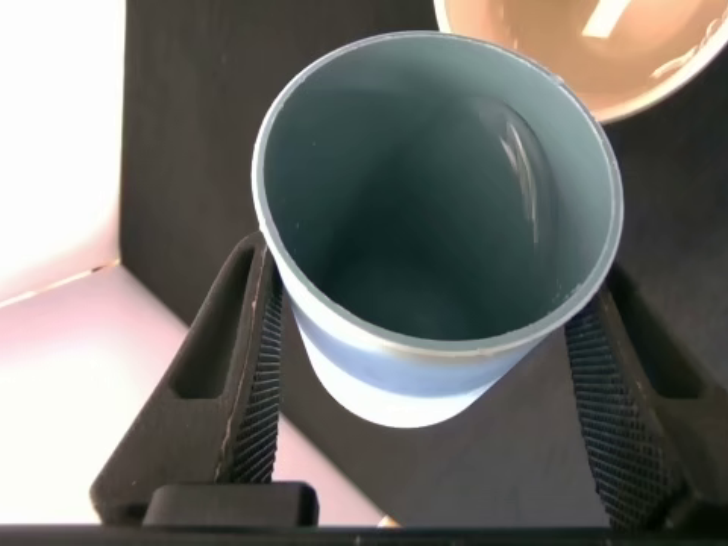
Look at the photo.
Q1. Is pixel (301,56) or the teal tumbler @ (436,228) the nearer one?
A1. teal tumbler @ (436,228)

Q2. Estimate the real-world distance between pixel (681,375) and the teal tumbler @ (436,228). Report lengths in centimetres.
A2. 8.3

Q3. How much more distant from the viewpoint is pixel (15,381) than pixel (446,364) (centimetres)?
A3. 34.6

Q4. What's the camera depth reading for pixel (681,375) (centimetres)?
A4. 8.5

Q5. Please estimate how far pixel (52,35) lies from pixel (301,56). Report lengths in centimetres.
A5. 20.6

